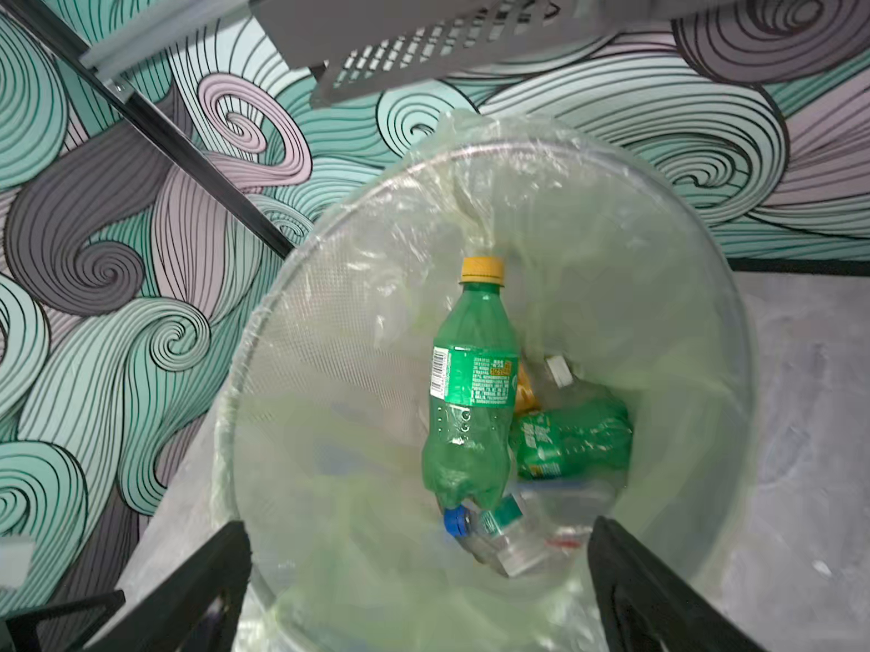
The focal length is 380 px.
Question: Operator check: the green bottle at (472, 392) left or right of TCP?
Answer: right

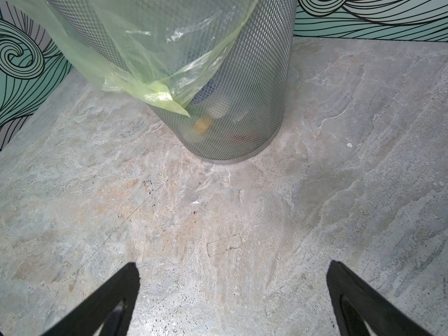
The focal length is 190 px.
Question: Operator check: the bin at (261, 85) left or right of TCP?
Answer: right

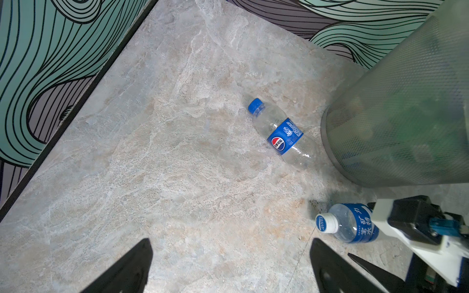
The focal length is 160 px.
Question: Operator check: the blue label at (362, 224) left or right of TCP?
Answer: right

